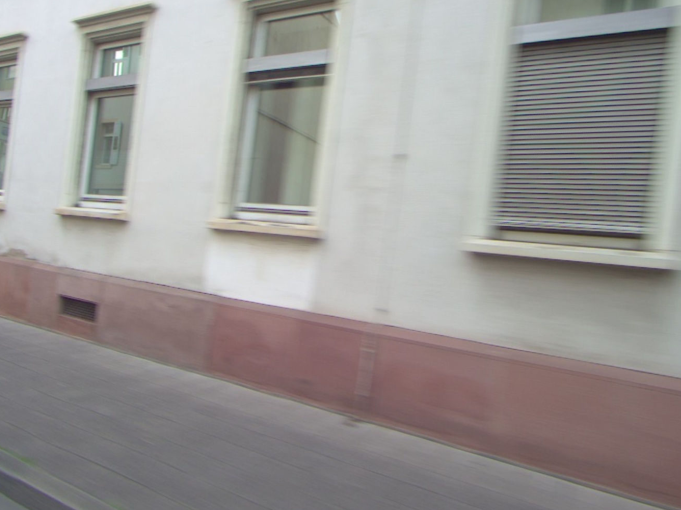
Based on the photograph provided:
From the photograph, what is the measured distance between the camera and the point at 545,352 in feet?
13.6

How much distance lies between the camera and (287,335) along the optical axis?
5214mm

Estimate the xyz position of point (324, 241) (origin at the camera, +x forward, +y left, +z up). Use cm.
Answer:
(522, 17, 13)

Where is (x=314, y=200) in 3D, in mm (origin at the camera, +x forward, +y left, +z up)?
(5467, 278, 560)

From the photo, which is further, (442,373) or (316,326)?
(316,326)

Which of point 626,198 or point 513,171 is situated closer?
point 626,198

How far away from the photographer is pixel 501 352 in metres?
4.27

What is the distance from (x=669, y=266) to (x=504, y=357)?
133 centimetres

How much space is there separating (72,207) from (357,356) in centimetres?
504

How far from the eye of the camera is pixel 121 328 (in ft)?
21.1

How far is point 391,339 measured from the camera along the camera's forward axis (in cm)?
468

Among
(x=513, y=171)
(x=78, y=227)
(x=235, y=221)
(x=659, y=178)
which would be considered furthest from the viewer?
(x=78, y=227)

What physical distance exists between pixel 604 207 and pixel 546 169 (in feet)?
1.77

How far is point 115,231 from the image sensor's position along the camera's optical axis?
674 centimetres

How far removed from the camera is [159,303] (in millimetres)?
6128

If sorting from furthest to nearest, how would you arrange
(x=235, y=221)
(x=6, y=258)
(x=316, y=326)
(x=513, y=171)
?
(x=6, y=258) > (x=235, y=221) > (x=316, y=326) > (x=513, y=171)

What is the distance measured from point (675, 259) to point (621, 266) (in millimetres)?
344

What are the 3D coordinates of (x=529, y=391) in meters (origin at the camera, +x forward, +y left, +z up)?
(4.07, -1.50, -1.04)

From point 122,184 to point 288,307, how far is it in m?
4.04

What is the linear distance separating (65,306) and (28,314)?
777 millimetres

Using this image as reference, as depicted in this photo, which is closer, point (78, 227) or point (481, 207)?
point (481, 207)

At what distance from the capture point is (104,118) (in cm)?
783

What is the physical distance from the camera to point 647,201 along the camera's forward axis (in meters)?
3.97
